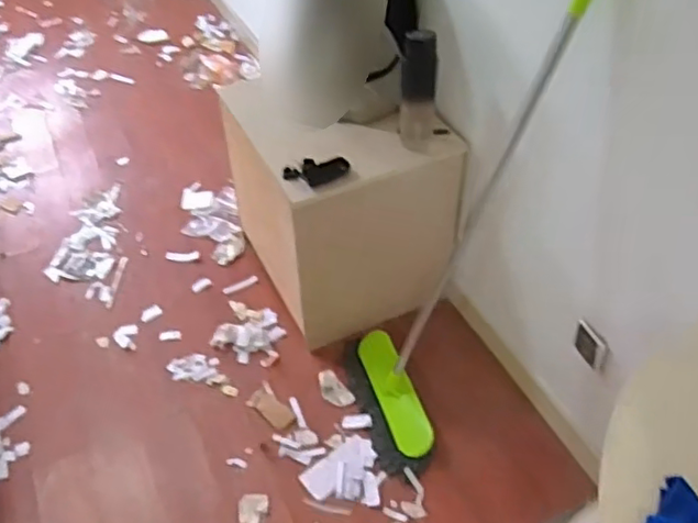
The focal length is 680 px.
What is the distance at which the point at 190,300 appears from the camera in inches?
81.42

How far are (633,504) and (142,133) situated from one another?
2270 millimetres

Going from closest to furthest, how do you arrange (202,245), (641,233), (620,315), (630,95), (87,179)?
(630,95), (641,233), (620,315), (202,245), (87,179)

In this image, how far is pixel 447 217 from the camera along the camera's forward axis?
177.0cm

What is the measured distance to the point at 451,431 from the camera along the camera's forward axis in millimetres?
1698

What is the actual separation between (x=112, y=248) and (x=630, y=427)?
5.864 ft

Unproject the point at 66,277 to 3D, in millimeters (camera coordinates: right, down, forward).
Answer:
(-888, 50, 2138)

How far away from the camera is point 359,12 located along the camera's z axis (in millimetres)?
1627

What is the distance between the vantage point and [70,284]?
2.129 meters

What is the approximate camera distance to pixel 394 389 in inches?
68.98

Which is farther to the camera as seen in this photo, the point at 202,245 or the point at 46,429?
the point at 202,245

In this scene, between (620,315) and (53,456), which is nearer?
(620,315)

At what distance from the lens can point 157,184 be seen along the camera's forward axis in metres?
2.449

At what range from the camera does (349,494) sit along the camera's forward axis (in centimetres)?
162.5

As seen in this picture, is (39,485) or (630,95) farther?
(39,485)

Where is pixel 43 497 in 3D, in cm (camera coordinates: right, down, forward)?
(-73.1, 56.4, 163.1)

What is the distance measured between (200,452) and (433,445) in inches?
22.66

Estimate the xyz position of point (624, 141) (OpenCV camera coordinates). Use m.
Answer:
(0.465, -0.203, 1.158)

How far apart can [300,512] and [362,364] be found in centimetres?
41.8

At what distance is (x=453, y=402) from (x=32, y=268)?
1.408 metres

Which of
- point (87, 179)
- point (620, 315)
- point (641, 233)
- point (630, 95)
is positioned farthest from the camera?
point (87, 179)

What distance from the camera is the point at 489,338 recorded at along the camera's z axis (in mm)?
1841

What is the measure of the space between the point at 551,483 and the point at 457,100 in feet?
3.102
